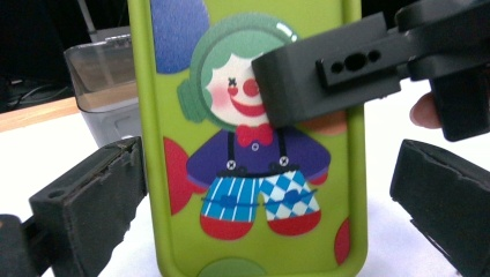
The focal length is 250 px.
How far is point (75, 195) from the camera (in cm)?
6.1
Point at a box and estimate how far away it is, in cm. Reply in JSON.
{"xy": [99, 60], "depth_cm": 31.2}
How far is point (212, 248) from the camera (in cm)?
7.8
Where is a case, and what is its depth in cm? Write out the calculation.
Pixel: (258, 187)
Edge pixels: (144, 140), (363, 134)
Apparent size = √((363 − 144)² + (140 − 134)²) = 219 px
True size ≈ 6.4 cm
Distance from the camera = focal length × true size ÷ apparent size = 250 × 6.4 ÷ 219 = 7.3 cm
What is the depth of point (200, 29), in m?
0.073
